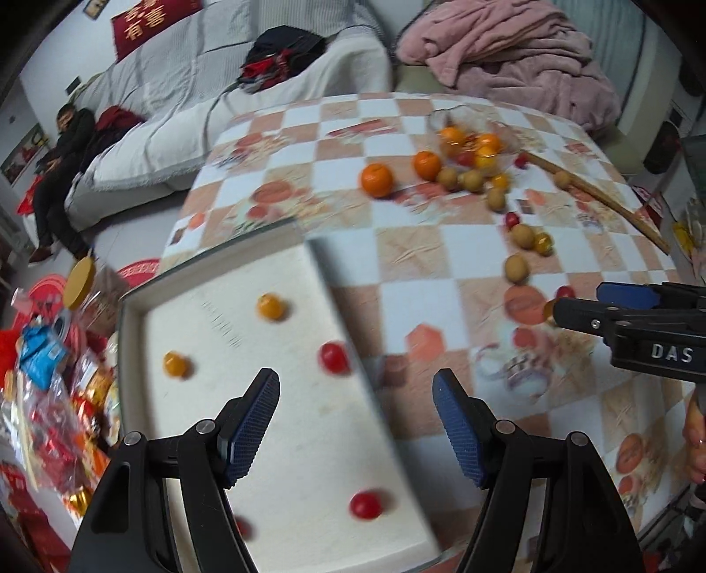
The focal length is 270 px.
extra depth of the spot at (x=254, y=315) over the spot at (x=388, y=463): 5.8 centimeters
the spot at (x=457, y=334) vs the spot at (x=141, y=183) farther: The spot at (x=141, y=183)
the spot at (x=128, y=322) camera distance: 20.5 centimeters
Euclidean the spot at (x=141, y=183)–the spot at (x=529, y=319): 135.2 centimeters
